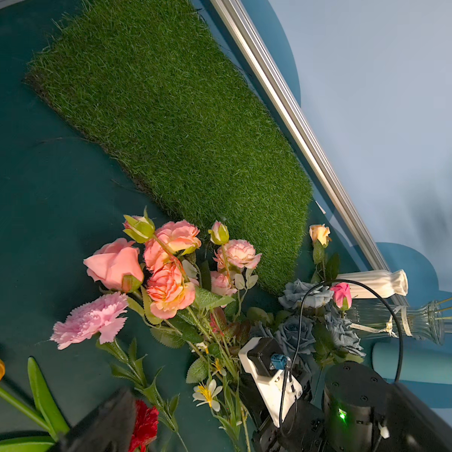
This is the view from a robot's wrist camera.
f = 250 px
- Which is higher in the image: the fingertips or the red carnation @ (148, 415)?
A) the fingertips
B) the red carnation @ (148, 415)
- A) the fingertips
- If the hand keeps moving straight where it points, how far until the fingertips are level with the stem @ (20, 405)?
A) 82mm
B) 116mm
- A) 82mm
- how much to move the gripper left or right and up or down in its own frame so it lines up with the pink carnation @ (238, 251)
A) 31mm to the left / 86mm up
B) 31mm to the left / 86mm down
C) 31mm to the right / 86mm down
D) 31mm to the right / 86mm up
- B) 31mm to the left / 86mm down
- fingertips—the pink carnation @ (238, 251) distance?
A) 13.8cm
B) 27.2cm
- B) 27.2cm
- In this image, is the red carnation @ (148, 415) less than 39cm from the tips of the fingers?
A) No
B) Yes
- B) Yes
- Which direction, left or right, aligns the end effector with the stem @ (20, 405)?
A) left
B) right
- A) left
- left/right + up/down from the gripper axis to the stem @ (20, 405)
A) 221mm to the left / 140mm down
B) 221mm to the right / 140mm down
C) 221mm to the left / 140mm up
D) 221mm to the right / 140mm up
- A) 221mm to the left / 140mm down
